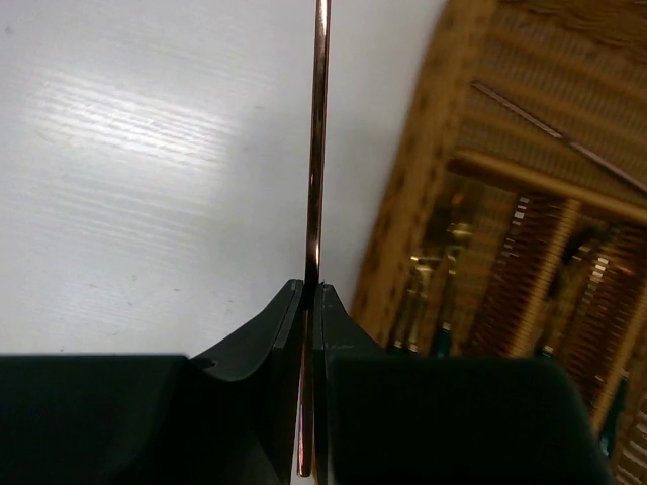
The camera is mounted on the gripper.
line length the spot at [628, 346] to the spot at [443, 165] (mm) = 193
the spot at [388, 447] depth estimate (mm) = 29
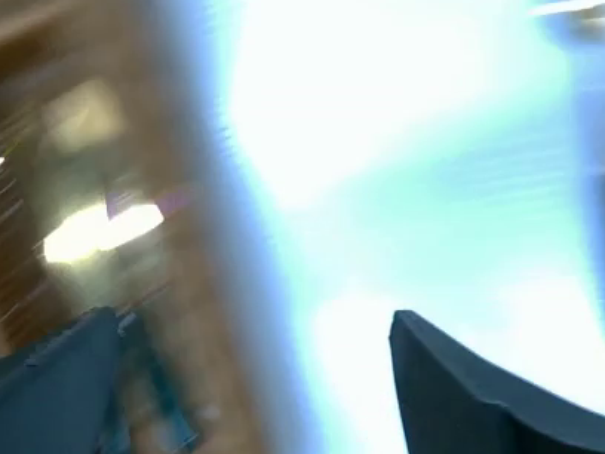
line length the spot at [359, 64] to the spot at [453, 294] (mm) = 114
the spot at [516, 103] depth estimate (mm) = 255
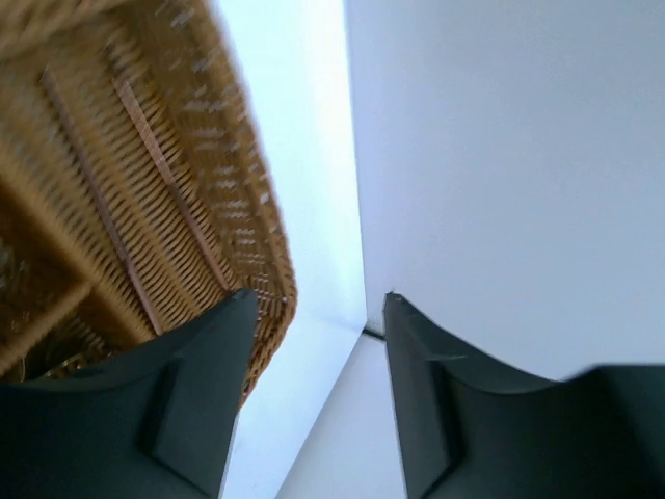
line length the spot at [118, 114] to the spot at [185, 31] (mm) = 65
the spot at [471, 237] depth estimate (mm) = 571
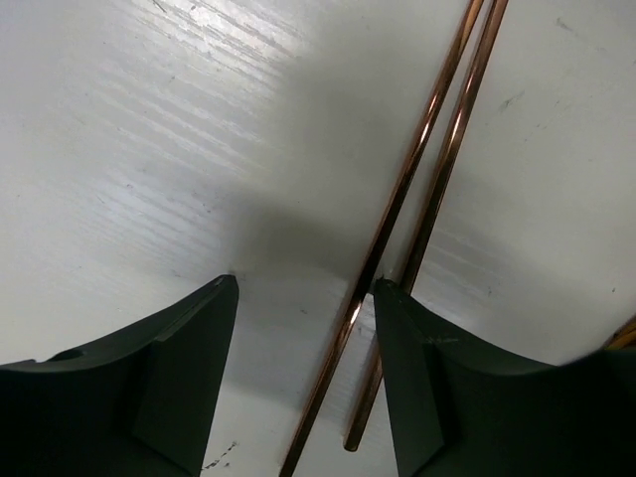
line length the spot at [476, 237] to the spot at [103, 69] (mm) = 139
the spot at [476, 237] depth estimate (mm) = 143
